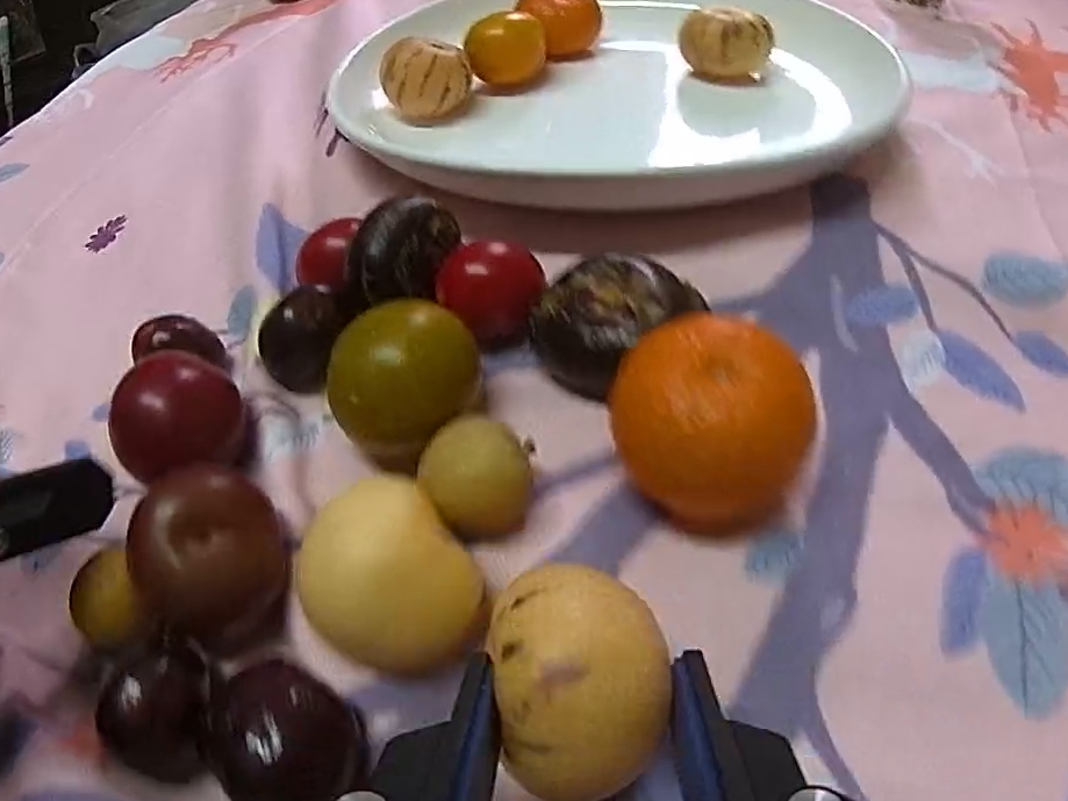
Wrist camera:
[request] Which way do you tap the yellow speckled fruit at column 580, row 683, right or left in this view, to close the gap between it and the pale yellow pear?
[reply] left
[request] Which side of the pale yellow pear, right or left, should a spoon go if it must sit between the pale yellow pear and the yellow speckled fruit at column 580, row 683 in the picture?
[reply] right
